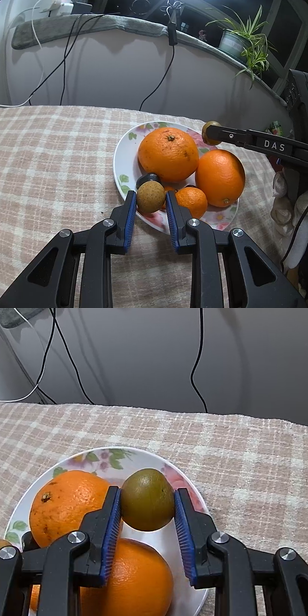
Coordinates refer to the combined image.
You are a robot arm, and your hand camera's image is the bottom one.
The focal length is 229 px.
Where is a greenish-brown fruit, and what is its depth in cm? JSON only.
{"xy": [147, 504], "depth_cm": 10.7}
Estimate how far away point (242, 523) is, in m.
0.157
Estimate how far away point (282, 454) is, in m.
0.183
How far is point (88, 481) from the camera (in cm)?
15.2
